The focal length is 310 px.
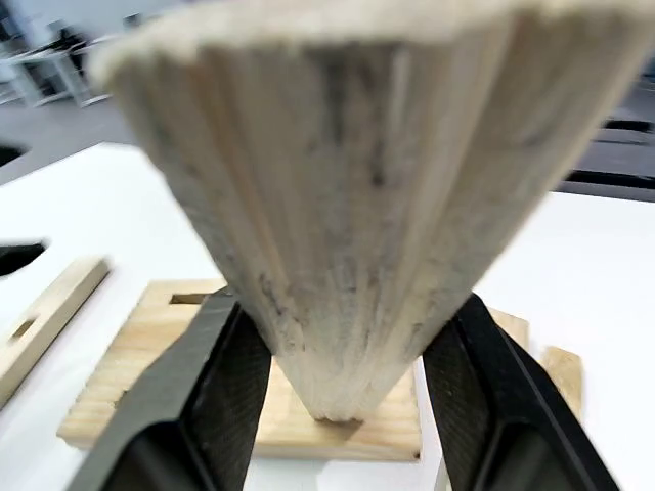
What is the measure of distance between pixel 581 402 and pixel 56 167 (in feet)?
3.02

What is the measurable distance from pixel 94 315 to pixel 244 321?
334 mm

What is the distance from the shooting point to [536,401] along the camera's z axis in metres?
0.06

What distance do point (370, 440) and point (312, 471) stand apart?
1.67 inches

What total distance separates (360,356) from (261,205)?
0.152ft

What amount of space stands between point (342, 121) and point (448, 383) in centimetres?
6.2

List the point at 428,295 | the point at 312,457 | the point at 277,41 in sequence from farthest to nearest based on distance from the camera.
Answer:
the point at 312,457 > the point at 428,295 > the point at 277,41

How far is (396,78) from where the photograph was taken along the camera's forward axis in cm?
3.5

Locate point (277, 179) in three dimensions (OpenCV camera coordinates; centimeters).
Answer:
(-0.9, -1.2, 4.4)

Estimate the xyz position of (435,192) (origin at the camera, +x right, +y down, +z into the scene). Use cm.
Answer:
(1.4, -1.0, 4.6)

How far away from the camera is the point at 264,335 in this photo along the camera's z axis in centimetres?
7.6

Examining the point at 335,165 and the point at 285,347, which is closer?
the point at 335,165

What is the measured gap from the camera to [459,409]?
6.8cm

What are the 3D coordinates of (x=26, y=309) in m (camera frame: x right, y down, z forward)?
(-0.308, 0.048, 0.304)

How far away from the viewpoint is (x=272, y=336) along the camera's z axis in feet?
0.24

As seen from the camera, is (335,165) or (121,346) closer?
(335,165)

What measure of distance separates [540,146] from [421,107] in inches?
0.76

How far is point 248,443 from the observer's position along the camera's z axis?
74 millimetres

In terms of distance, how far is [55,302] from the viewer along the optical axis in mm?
308

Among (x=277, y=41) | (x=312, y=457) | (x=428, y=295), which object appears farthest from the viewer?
(x=312, y=457)

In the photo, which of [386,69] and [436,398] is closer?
[386,69]

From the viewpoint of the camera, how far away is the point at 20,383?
0.846ft

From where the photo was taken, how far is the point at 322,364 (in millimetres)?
83
